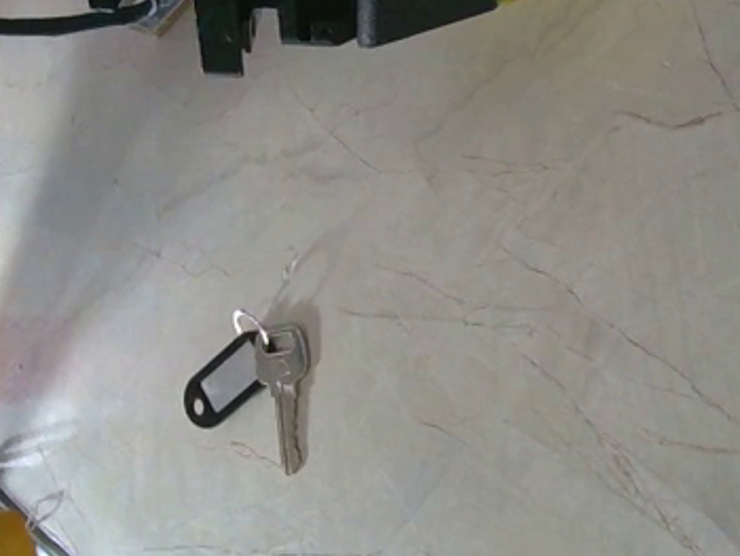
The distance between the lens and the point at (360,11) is 7.9 inches.
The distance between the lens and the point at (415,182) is 10.7 inches.
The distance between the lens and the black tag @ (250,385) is 12.6 inches.
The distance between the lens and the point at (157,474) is 14.3 inches.
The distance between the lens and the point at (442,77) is 10.5 inches.
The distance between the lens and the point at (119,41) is 16.3 inches.
